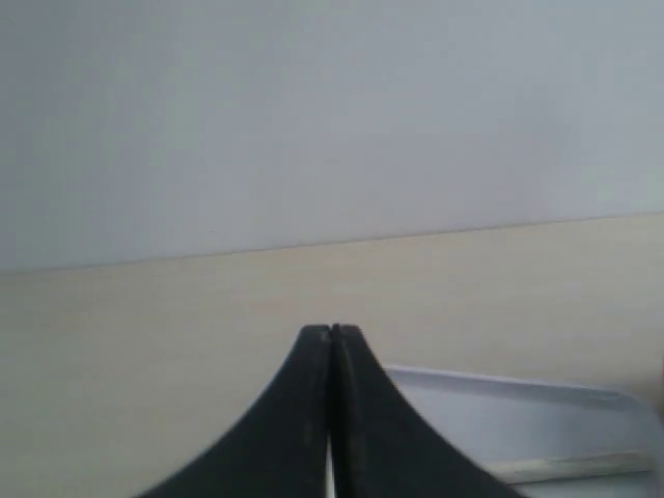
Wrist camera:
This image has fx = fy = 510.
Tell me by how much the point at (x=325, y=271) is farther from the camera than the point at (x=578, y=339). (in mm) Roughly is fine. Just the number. 132
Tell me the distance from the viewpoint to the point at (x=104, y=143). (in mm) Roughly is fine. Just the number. 607
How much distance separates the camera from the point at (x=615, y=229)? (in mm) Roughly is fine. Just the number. 742
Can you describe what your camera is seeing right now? My dark gripper fingers are over a light wooden-looking surface, with a pale grey tray-like object partly in view at the lower right and a plain pale wall behind.
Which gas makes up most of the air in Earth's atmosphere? Nitrogen
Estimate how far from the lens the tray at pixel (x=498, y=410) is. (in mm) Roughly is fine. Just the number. 431
